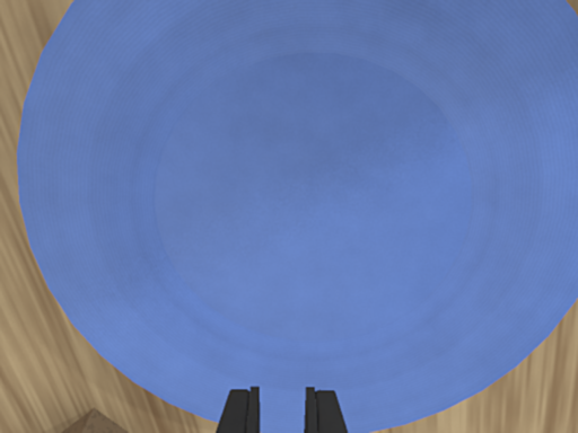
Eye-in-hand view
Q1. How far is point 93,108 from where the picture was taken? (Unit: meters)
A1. 0.18 m from the camera.

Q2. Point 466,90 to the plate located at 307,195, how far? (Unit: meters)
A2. approx 0.07 m

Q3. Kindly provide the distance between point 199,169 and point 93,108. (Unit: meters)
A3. ~0.05 m

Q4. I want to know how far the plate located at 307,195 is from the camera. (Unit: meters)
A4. The camera is 0.20 m from the plate located at 307,195.

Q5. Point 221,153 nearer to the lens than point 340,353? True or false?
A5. true

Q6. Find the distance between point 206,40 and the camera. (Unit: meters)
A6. I'd estimate 0.17 m.

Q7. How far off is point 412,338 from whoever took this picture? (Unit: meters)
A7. Roughly 0.23 m.

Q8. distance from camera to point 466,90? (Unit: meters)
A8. I'd estimate 0.18 m.

